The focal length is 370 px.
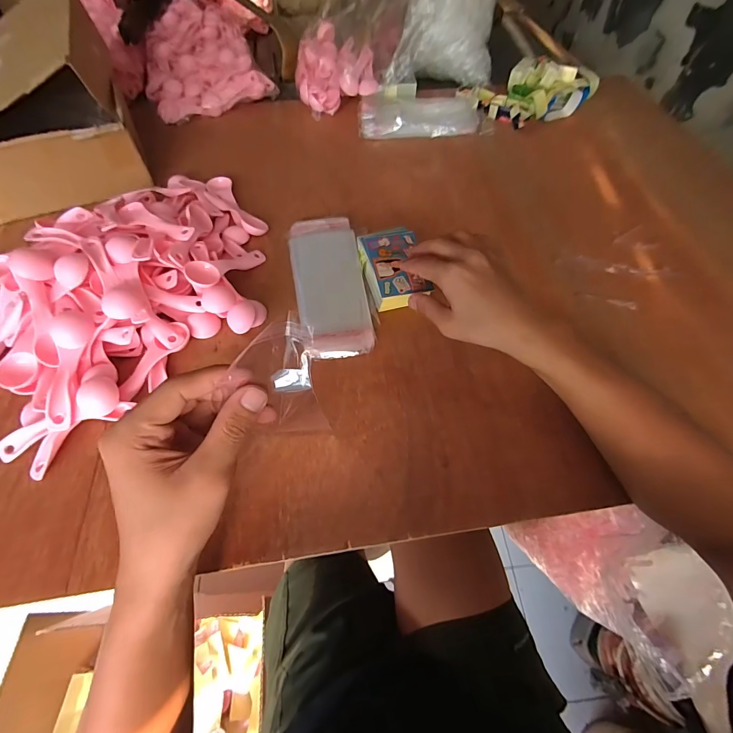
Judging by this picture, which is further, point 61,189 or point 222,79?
point 222,79

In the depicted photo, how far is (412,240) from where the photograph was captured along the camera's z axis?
455 millimetres

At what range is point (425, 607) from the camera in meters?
0.426

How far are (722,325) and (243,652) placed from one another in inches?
40.29

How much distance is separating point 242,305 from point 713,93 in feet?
5.086

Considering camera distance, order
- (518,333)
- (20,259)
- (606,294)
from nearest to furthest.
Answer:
(518,333) → (20,259) → (606,294)

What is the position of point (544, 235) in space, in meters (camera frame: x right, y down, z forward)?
(0.246, -0.181, 0.510)

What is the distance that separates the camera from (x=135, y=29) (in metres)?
0.737

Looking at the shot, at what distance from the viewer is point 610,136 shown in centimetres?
66.6

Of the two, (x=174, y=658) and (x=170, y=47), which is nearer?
(x=174, y=658)

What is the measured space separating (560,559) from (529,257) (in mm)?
453

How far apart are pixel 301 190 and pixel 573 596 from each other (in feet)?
2.457

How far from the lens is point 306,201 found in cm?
57.0

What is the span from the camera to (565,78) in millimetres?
716

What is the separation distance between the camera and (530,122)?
68.8 cm

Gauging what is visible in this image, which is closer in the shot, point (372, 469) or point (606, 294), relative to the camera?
point (372, 469)

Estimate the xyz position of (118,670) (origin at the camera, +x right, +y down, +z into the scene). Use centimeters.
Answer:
(-14.4, 17.7, 21.4)

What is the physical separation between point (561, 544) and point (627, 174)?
0.599 m

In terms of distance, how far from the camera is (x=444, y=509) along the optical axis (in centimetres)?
32.4

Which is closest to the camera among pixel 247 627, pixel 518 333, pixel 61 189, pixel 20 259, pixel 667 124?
pixel 518 333

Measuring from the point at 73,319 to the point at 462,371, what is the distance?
400mm

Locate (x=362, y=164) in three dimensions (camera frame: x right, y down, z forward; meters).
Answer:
(-0.007, -0.338, 0.617)

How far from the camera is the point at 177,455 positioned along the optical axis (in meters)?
0.208
